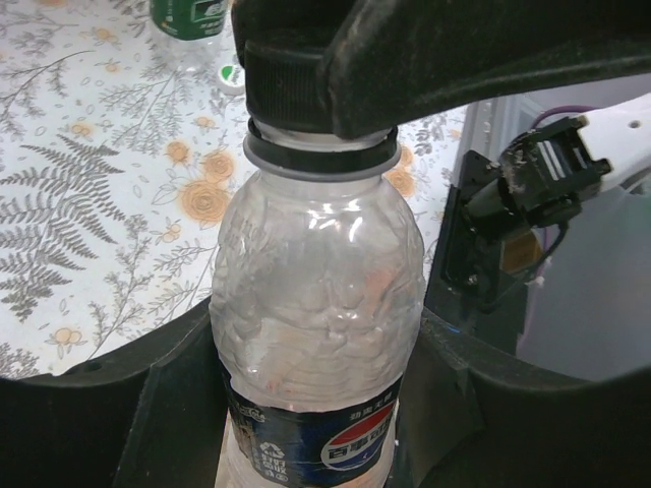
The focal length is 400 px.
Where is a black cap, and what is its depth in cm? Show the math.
Pixel: (281, 61)
Edges: (287, 129), (290, 30)
Apparent size = √((290 - 287)² + (129 - 30)²) = 99 px
Actual size ≈ 1.7 cm
Distance = focal length × actual size / apparent size = 400 × 1.7 / 99 = 6.9 cm
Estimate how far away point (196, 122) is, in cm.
38.9
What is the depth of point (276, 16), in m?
0.067
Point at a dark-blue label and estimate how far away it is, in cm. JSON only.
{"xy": [319, 449], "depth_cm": 9.8}
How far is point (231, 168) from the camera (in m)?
0.384
